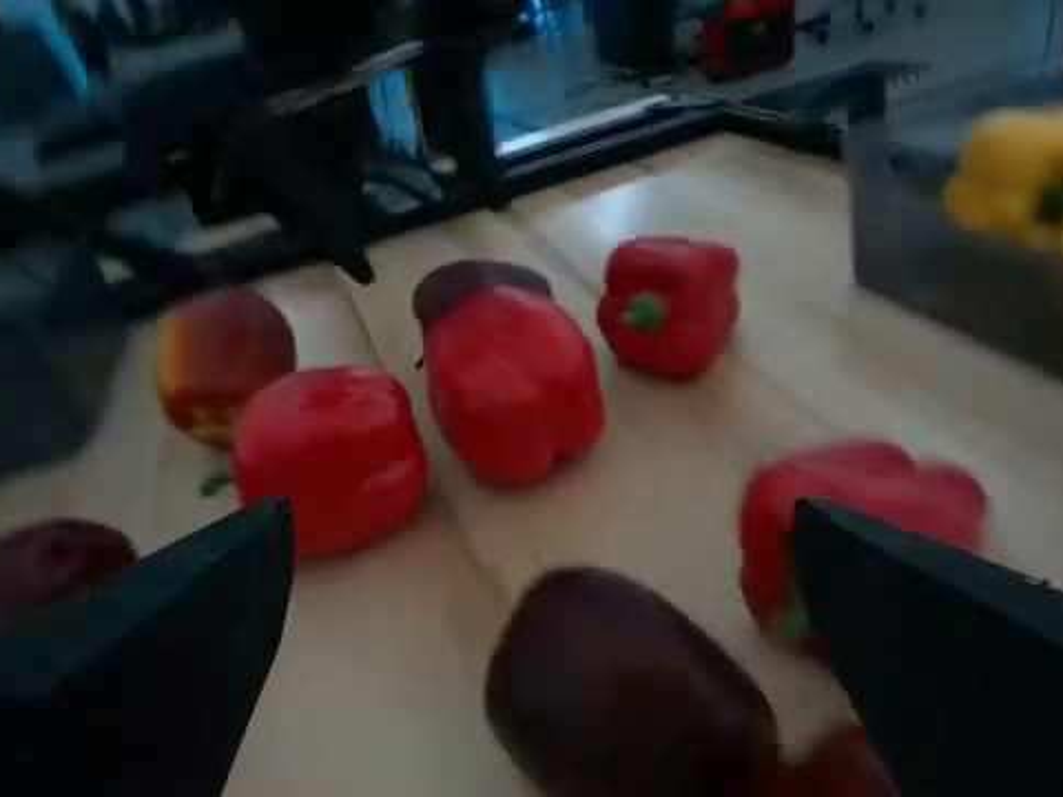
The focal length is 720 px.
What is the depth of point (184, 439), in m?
0.416
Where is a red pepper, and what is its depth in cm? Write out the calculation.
Location: (669, 306)
Edge pixels: (655, 375), (682, 239)
Span in pixels = sqrt((682 - 655)^2 + (375 - 239)^2) = 139 px
Actual span: about 6.9 cm
Depth = focal length * actual span / span in pixels = 720 * 6.9 / 139 = 35.7 cm
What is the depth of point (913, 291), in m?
0.367
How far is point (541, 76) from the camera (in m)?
4.485
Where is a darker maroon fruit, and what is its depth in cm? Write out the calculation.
Location: (625, 709)
Edge pixels: (488, 682), (754, 682)
Span in pixels = 754 - 488 = 266 px
Actual span: about 6.9 cm
Depth = focal length * actual span / span in pixels = 720 * 6.9 / 266 = 18.7 cm
